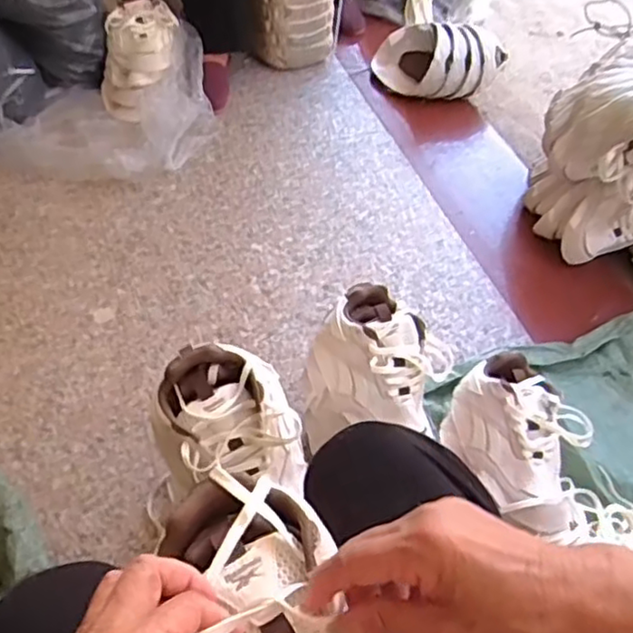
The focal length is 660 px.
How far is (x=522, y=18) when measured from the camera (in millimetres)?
1939

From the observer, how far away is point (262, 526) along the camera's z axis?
1.296ft

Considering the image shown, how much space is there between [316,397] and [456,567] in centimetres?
51.7

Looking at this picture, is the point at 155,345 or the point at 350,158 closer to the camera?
the point at 155,345

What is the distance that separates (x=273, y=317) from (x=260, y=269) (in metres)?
0.108

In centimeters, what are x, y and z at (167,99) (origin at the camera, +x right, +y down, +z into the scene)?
(-27.2, -39.5, 119.8)

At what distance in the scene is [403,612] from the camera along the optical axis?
32.7 cm

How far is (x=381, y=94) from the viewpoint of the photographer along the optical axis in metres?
1.514

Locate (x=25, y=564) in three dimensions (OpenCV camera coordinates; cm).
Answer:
(-32.1, 27.4, 72.3)

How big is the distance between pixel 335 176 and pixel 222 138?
0.248 m

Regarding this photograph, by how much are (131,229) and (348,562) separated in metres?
0.953

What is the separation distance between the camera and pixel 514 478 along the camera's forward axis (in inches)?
31.56

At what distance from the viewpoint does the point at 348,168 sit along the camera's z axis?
4.344 feet

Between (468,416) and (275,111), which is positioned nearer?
(468,416)

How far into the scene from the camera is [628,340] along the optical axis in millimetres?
1049

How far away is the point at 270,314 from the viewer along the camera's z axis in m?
1.063

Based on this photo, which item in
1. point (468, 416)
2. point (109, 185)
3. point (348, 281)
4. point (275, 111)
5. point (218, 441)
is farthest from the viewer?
point (275, 111)

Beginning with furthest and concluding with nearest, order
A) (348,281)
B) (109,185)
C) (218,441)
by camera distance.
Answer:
(109,185) > (348,281) > (218,441)

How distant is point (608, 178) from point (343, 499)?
2.744 feet

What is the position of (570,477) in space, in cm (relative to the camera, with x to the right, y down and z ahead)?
(33.6, 21.4, 88.9)

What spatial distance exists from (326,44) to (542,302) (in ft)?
2.577

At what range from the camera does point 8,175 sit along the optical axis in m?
1.239

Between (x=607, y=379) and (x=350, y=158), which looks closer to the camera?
(x=607, y=379)
